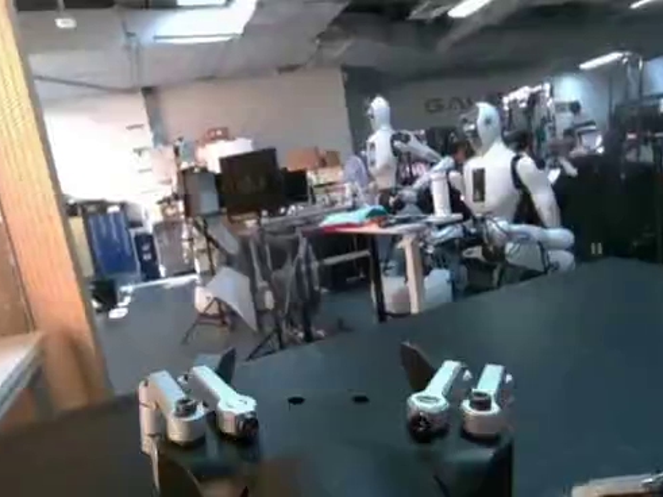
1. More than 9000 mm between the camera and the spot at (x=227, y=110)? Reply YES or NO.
NO
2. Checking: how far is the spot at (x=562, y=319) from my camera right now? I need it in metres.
About 0.648 m
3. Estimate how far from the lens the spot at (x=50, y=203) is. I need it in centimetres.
About 94.1 cm
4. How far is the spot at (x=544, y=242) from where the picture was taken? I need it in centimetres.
About 198.0 cm
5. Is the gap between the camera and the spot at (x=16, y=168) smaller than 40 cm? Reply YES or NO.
NO
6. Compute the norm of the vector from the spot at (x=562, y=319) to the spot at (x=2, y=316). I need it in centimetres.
About 135.1 cm
